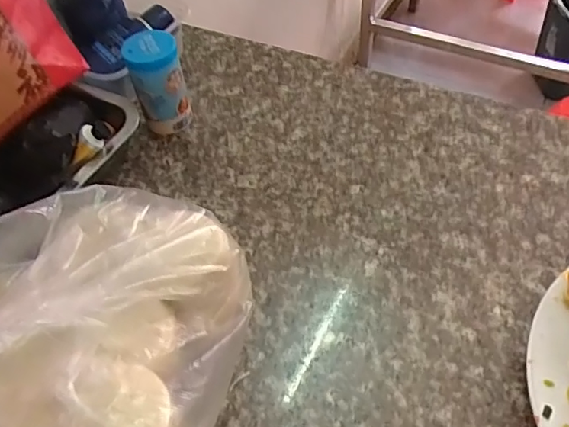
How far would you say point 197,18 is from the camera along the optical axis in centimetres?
83.4

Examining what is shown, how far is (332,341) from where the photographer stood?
399 mm

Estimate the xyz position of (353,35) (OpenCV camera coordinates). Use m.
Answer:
(0.205, -0.530, 1.621)

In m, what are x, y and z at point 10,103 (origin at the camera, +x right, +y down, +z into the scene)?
(-0.218, -0.087, 0.433)

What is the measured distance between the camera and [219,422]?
366 mm

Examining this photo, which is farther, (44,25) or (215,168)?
(215,168)

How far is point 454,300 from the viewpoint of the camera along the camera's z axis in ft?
1.357

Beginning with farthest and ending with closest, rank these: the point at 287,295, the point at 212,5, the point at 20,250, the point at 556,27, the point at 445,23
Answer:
the point at 445,23
the point at 556,27
the point at 212,5
the point at 287,295
the point at 20,250

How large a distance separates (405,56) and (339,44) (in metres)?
0.290

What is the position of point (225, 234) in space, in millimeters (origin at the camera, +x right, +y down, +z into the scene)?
(-41, 15, 381)

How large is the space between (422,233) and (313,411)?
174 mm

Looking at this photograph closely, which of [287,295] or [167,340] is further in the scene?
[287,295]

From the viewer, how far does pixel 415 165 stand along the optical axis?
0.502 m

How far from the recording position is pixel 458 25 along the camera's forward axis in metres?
1.919

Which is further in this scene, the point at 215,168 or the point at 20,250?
the point at 215,168

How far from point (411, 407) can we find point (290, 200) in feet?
0.658

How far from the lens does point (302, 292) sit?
1.398 feet

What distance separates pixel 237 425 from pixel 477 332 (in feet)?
0.600

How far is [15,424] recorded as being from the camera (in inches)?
10.39

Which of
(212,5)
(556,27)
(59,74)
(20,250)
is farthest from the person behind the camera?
(556,27)

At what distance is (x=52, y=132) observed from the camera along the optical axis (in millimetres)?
453

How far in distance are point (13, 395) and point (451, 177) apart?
380 millimetres

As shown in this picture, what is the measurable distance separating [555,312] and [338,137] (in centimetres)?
25.0
